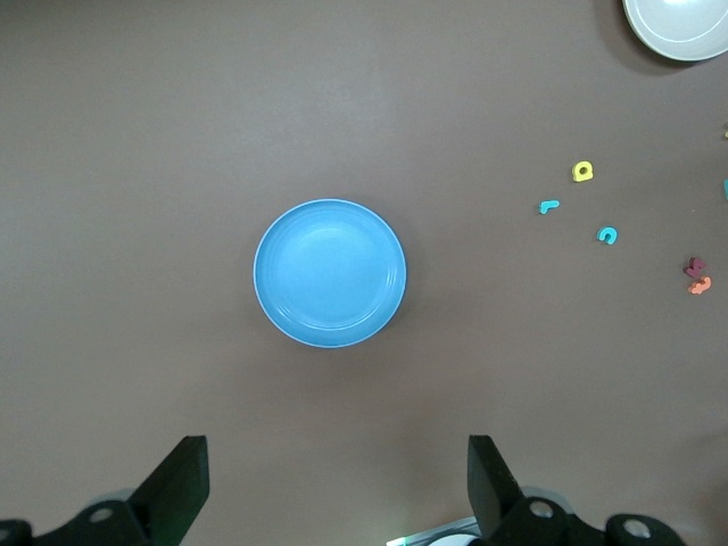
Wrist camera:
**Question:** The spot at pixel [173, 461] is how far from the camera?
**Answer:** About 12.9 cm from the camera.

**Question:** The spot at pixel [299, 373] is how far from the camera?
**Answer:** About 62.3 cm from the camera.

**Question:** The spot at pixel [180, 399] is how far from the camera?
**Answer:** About 61.8 cm from the camera.

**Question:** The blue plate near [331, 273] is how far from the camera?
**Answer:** About 59.1 cm from the camera.

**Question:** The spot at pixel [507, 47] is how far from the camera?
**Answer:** About 55.3 cm from the camera.

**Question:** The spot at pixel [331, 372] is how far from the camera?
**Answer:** About 62.7 cm from the camera.

